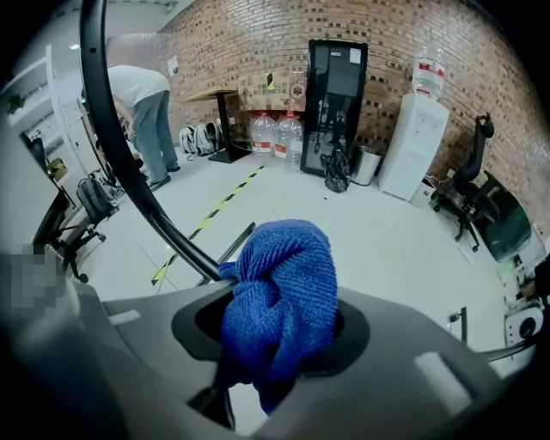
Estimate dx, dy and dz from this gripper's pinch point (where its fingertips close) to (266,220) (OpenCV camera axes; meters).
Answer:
(-0.027, -0.025, 0.586)

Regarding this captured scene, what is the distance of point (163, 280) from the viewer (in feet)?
1.434

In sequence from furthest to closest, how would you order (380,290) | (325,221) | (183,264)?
1. (325,221)
2. (183,264)
3. (380,290)

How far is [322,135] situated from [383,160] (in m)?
0.741

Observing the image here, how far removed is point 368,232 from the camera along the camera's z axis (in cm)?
61.5

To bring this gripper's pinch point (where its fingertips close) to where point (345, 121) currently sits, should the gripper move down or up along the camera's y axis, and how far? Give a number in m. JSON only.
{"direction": "up", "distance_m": 0.672}

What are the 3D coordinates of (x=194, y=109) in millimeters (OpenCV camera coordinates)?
(-1198, -1614, 1479)

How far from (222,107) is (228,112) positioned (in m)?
0.381

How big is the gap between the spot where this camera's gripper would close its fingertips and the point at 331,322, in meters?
0.064

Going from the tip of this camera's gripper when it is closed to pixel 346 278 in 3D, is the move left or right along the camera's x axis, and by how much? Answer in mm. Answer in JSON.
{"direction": "right", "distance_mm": 304}

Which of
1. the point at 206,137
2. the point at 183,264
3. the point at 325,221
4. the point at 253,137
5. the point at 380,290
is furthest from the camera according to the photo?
the point at 206,137

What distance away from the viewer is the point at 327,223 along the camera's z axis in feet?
2.206

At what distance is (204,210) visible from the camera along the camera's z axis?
2.476 ft

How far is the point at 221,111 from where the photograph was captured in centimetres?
107.6

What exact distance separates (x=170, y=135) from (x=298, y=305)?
1.698 meters

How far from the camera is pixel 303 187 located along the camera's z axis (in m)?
0.912

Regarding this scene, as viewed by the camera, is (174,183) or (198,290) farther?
(174,183)

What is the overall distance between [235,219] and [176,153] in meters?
2.062

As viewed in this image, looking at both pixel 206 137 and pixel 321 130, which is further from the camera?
pixel 206 137

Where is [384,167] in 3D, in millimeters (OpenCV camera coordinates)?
(965, -417, 889)

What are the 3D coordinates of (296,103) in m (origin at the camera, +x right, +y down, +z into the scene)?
(0.168, -0.791, 0.748)

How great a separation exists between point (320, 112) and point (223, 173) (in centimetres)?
92.5

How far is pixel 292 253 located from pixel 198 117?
242.6cm

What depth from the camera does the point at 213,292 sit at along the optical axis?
0.240ft

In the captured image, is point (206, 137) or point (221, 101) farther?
point (206, 137)

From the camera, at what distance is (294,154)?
1.004m

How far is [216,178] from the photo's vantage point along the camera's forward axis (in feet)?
3.437
